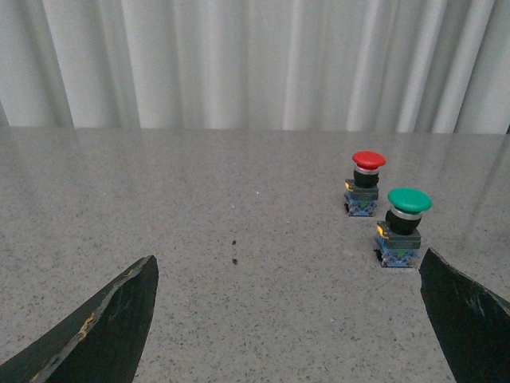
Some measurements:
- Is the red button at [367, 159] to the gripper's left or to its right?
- right
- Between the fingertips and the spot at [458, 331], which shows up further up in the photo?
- the fingertips
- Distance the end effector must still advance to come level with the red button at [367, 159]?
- 10.3 inches
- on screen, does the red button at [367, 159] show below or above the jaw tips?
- above
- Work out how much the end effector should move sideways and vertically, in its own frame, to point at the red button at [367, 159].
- right: 4.8 inches, down: 3.1 inches
